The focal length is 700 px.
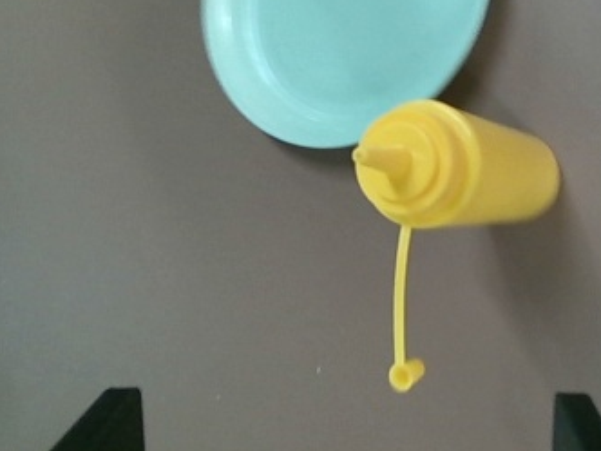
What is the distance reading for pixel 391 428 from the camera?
1.358 feet

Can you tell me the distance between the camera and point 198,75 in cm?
50.0

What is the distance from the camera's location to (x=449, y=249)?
1.285ft

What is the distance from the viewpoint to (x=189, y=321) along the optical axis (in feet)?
1.65

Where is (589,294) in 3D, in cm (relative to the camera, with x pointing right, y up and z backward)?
(14.7, -3.6, -34.6)

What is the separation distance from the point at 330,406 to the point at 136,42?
0.983ft

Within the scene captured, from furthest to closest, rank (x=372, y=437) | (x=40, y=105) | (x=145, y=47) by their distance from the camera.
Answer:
(x=40, y=105)
(x=145, y=47)
(x=372, y=437)

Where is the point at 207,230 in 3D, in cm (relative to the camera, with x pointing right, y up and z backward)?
(-6.2, -0.3, -49.4)

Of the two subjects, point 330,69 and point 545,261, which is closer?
point 545,261

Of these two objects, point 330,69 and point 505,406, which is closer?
point 505,406

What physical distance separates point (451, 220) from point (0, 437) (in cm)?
49.3

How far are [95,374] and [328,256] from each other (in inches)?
8.74

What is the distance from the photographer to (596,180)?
1.128 feet

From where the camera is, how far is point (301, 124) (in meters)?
0.42

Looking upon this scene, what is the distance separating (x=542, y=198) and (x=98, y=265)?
0.35 meters

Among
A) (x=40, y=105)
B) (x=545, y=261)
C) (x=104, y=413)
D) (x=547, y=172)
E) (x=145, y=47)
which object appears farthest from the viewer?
(x=40, y=105)

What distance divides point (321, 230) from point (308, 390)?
98mm

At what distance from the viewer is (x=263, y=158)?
0.47m

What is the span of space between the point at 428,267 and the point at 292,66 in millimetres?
154

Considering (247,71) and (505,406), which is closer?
(505,406)

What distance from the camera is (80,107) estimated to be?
0.57 meters

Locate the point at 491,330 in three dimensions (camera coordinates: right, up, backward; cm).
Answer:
(10.4, -5.7, -37.8)

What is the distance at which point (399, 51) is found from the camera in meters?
0.40
